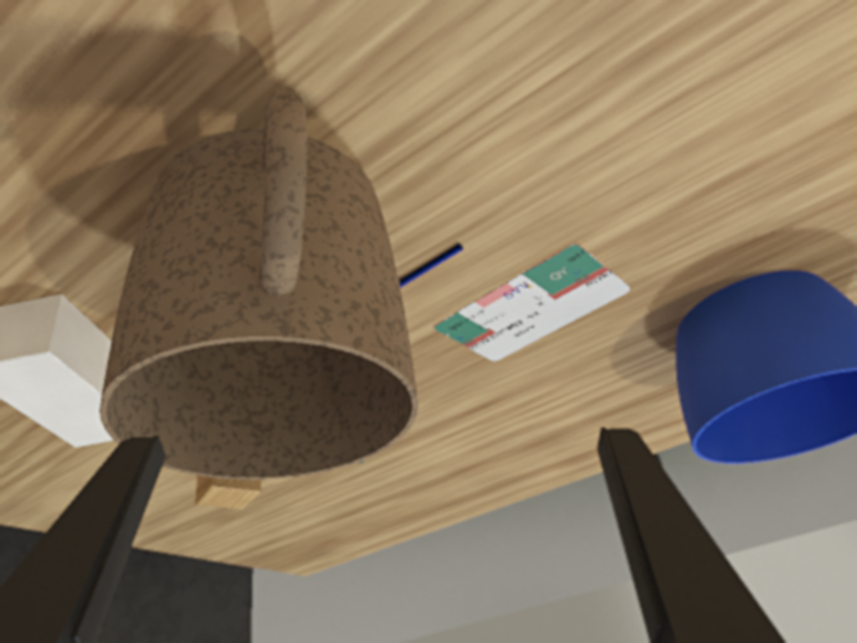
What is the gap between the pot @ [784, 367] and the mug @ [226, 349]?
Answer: 16.4 cm.
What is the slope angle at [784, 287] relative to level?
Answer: 72 deg.
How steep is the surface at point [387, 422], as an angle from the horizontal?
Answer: 90 deg.
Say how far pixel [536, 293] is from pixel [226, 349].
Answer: 14.7 cm.
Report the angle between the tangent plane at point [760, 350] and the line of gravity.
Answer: 6 deg.
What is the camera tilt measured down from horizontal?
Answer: 34 deg.
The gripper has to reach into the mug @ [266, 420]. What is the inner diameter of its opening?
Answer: 9.4 cm.
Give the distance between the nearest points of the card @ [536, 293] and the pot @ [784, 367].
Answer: 4.3 cm.
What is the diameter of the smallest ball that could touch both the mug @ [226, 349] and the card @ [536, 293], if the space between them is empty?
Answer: 6.6 cm.
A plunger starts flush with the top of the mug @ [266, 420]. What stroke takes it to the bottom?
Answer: 8.4 cm.
